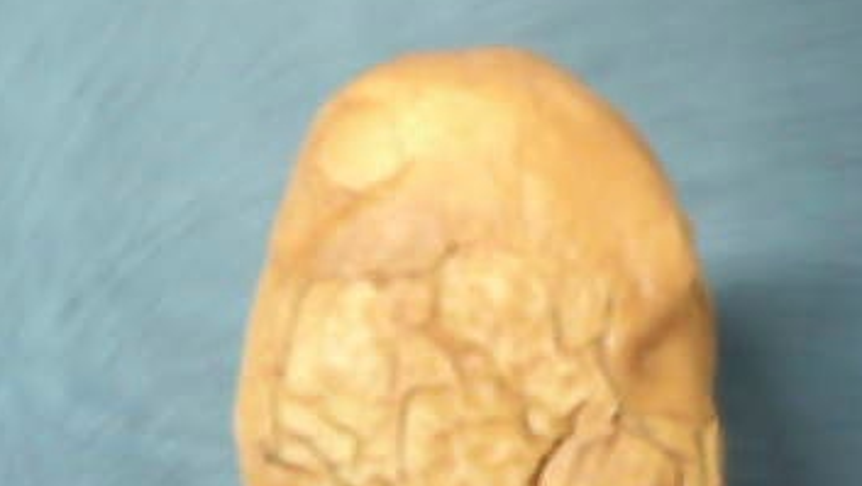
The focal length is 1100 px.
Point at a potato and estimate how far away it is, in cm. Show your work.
Pixel: (479, 431)
Edges: (240, 456), (719, 456)
Apparent span = 719 - 240 = 479 px
Real span ~ 4.3 cm
Distance = focal length * real span / apparent span = 1100 * 4.3 / 479 = 9.9 cm
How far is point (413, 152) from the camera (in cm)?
9.8
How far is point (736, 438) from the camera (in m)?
0.201
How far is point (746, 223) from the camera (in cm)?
20.8
